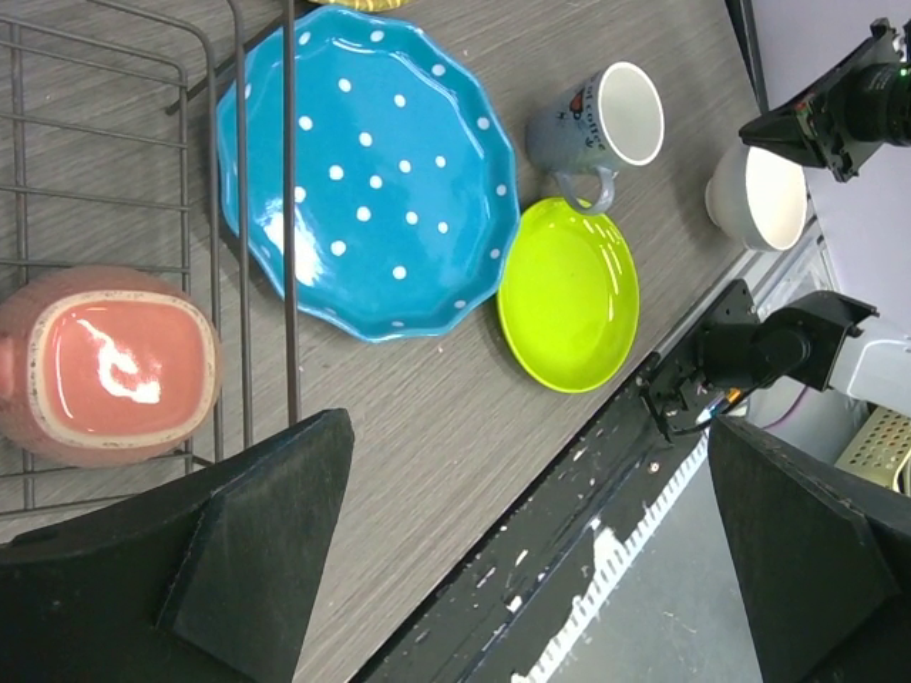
Tell me if the blue white-dotted scalloped plate located at column 406, row 164 is on the right or left side of the gripper as shown in the photo.
Answer:
Left
Looking across the image horizontally, which side of the pinkish-tan mug located at column 87, row 369 are the gripper fingers on?
Answer:
Right
To end up at the dish rack located at column 33, row 46, should the blue white-dotted scalloped plate located at column 406, row 164 be nudged left or right?
Answer:
Left
The blue white-dotted scalloped plate located at column 406, row 164 stays put while the pinkish-tan mug located at column 87, row 369 is moved to it. Is that move closer to the camera or farther from the camera?
Answer:
Farther
The dish rack located at column 33, row 46 won't move. To reach it, does the blue white-dotted scalloped plate located at column 406, row 164 go up or down in the image?
Answer:
Up
